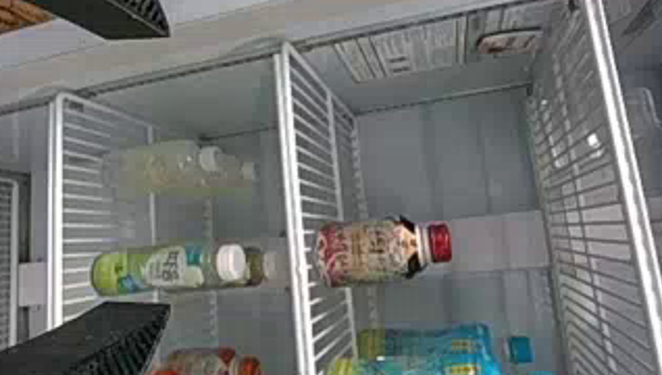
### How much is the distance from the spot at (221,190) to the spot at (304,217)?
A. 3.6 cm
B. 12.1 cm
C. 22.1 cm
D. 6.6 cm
C. 22.1 cm

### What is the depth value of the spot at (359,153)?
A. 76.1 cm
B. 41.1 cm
A. 76.1 cm

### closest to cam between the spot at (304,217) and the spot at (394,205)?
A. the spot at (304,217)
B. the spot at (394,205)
A. the spot at (304,217)

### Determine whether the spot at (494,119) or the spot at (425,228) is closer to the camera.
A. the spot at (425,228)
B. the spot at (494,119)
A. the spot at (425,228)

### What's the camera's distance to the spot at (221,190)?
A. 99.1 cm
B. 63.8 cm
B. 63.8 cm

